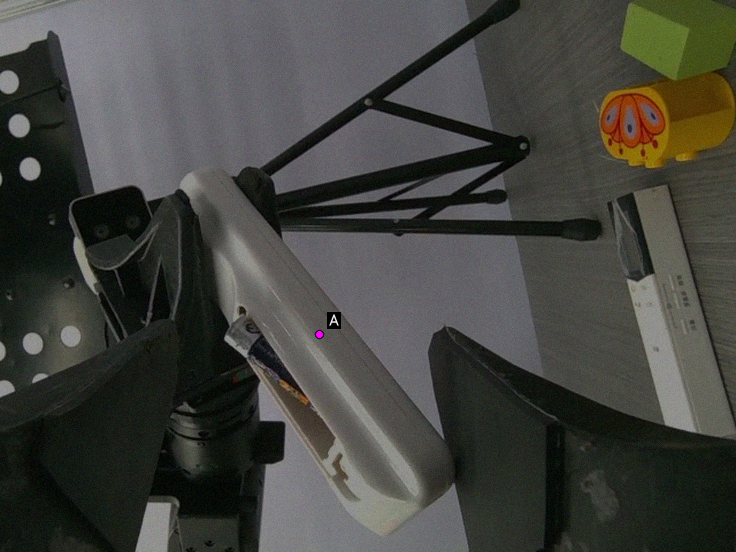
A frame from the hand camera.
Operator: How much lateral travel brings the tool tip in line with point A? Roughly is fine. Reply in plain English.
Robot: Something like 4 mm to the right.
